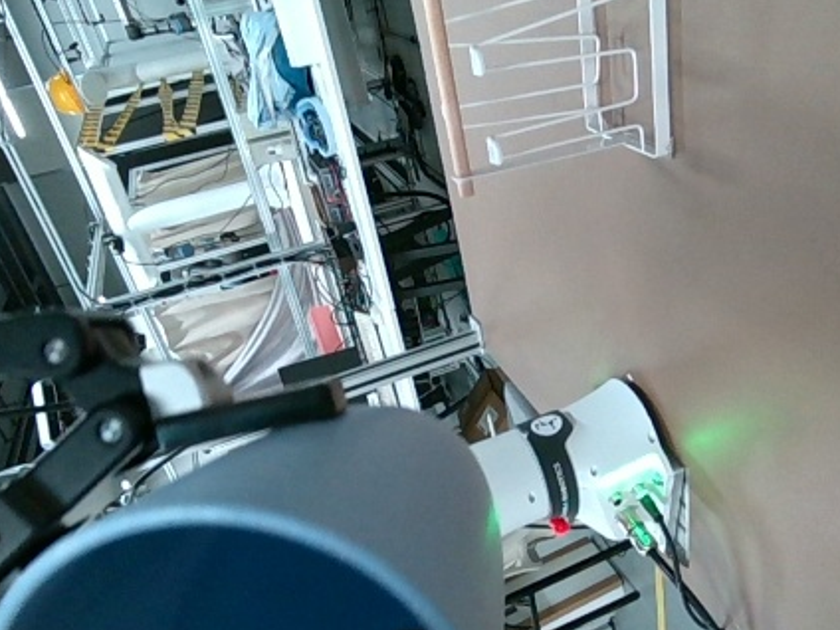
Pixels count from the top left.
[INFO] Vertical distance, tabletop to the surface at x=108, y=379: 0.420 metres.
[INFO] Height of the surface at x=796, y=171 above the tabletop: 0.000 metres.
